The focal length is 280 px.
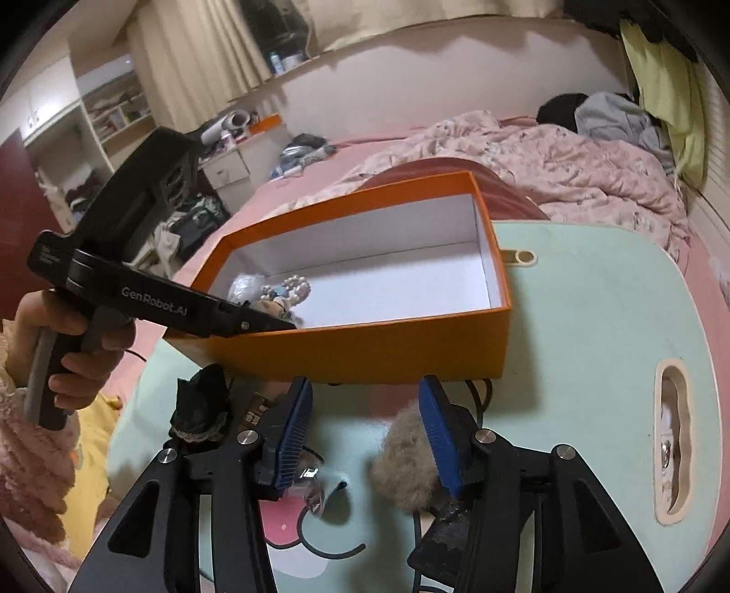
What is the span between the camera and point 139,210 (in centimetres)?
10.1

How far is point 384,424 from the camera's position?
0.156 meters

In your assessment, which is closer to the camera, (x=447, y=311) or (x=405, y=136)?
(x=447, y=311)

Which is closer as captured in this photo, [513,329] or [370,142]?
[513,329]

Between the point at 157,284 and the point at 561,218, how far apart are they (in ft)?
2.044

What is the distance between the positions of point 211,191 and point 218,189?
0.207 metres

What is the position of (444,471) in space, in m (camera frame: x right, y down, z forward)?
(0.024, 0.050, 0.073)

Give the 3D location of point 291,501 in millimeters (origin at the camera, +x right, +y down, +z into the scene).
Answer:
(-45, 116, 137)

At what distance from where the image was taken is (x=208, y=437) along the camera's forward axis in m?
0.158

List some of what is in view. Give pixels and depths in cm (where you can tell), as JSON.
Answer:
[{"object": "mint green table", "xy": [593, 347], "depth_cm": 13.3}, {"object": "black cable", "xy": [489, 389]}, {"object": "dark brown packet", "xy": [256, 411]}, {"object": "pink floral quilt", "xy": [570, 160], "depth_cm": 57.4}, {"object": "orange box", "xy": [365, 351], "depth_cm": 14.0}, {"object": "grey-brown fur ball", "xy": [406, 461]}]

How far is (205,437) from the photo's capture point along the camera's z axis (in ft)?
0.509

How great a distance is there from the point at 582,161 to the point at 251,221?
1.178 meters

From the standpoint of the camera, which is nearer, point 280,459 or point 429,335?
point 280,459

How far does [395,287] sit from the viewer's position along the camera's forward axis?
0.222 metres

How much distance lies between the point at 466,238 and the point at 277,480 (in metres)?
0.219

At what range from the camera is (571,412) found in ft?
0.385

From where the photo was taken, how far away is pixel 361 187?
36.1cm

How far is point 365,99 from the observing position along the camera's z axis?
1.128m
